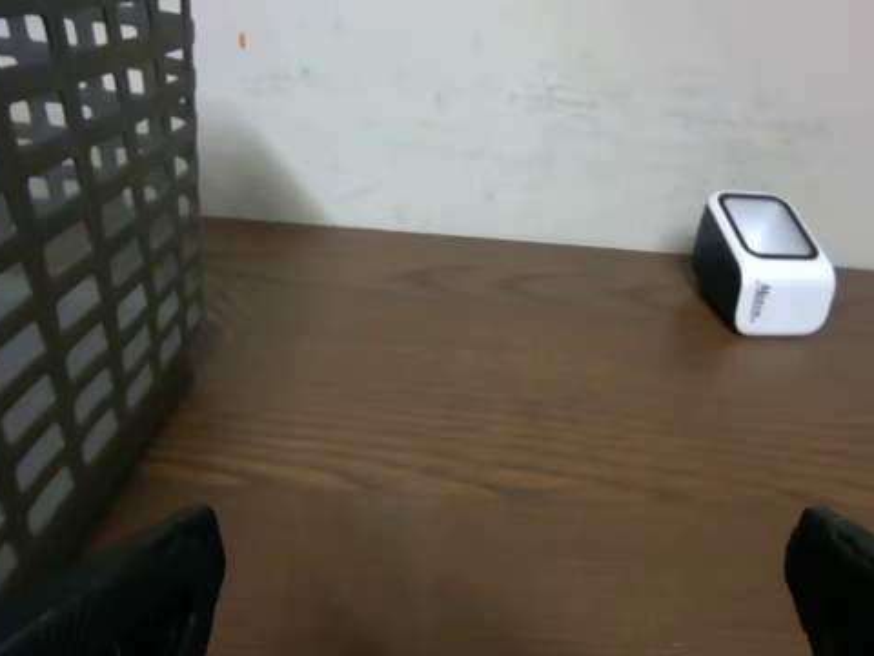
Tell me the gap between the fingertips and the basket at x=59, y=274. I need it in cm. about 20.9 centimeters
